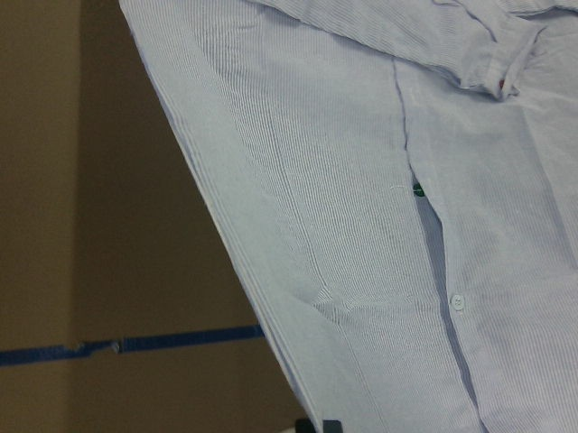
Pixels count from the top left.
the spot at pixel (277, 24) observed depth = 345 mm.
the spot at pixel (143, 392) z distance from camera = 327 mm.
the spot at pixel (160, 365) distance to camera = 334 mm.
